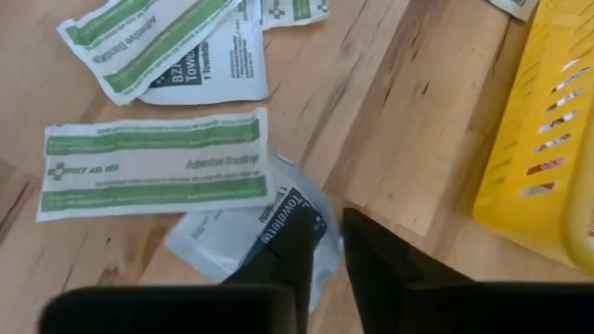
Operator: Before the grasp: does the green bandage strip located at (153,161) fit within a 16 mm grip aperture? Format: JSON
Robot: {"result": false}
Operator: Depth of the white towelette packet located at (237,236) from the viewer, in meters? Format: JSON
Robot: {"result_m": 0.109}
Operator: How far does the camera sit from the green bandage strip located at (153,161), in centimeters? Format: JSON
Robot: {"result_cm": 11.0}
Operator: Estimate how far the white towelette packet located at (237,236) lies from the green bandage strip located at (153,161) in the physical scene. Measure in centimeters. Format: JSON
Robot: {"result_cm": 4.1}
